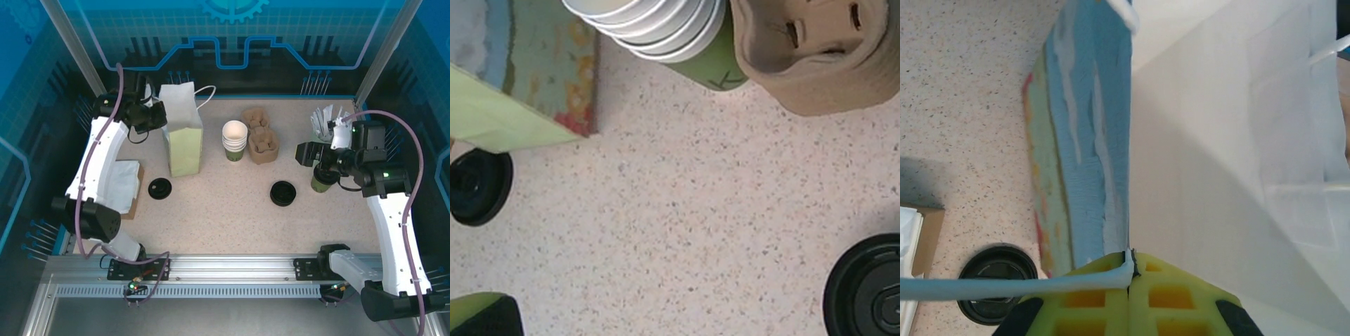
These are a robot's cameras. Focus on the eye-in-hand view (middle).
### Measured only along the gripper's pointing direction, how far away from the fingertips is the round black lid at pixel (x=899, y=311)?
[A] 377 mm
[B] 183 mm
B

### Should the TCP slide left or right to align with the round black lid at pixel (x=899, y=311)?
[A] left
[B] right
B

